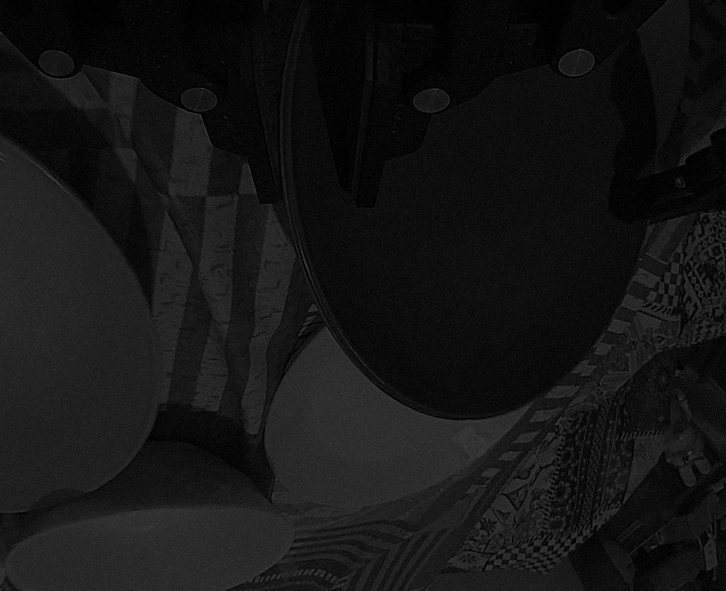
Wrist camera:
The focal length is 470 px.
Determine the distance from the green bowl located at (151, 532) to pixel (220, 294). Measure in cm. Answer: They're about 16.7 cm apart.
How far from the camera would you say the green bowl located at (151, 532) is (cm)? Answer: The depth is 21.9 cm.
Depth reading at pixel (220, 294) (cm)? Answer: Approximately 14.7 cm.
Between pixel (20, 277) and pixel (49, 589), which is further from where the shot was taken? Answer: My answer is pixel (49, 589).
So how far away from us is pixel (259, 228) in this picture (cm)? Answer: It's roughly 14.7 cm from the lens.
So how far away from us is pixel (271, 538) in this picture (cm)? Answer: Its depth is about 21.3 cm.
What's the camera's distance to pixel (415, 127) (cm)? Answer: 8.8 cm, roughly.
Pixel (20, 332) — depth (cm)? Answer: About 13.7 cm.
